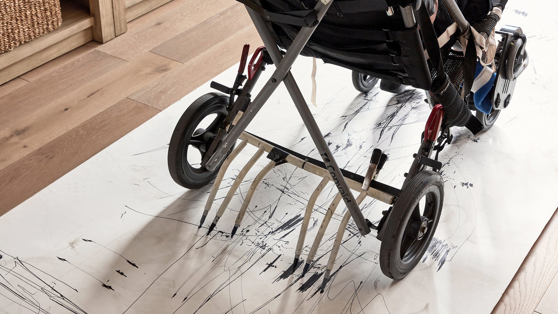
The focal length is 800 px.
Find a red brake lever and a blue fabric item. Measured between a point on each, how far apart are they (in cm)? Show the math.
Red brake lever: at (433, 123), depth ~ 194.7 cm
Blue fabric item: at (484, 92), depth ~ 219.1 cm
Offset in the image plane ~ 20.8 cm
Depth offset = 219.1 - 194.7 = 24.4 cm
Distance = sqrt(offset in the image plane**2 + depth offset**2) = sqrt(20.8**2 + 24.4**2) = 32.1 cm
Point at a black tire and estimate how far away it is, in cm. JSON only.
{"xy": [411, 224], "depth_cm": 197.1}
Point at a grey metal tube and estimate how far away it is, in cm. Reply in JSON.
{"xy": [311, 124], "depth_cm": 182.3}
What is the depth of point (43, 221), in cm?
213.4
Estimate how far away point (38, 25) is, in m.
2.737
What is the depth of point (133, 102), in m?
2.659
